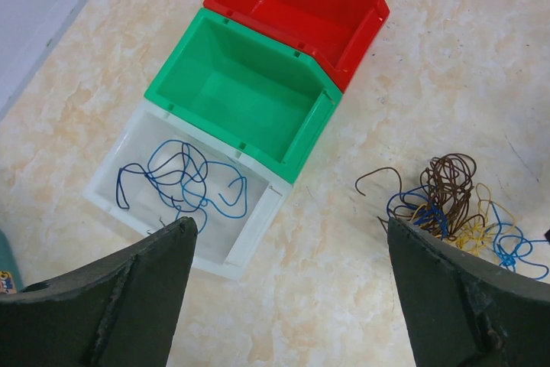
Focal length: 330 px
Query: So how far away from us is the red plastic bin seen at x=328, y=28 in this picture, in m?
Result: The camera is 0.430 m from the red plastic bin seen at x=328, y=28.
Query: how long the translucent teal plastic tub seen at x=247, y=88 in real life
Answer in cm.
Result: Probably 18.1 cm.
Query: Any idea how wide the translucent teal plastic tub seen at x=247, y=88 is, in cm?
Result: 12.0 cm, roughly.
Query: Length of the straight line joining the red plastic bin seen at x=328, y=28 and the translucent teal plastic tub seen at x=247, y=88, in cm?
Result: Close to 13.2 cm.
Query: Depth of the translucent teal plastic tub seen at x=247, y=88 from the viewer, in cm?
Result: It's 42.4 cm away.
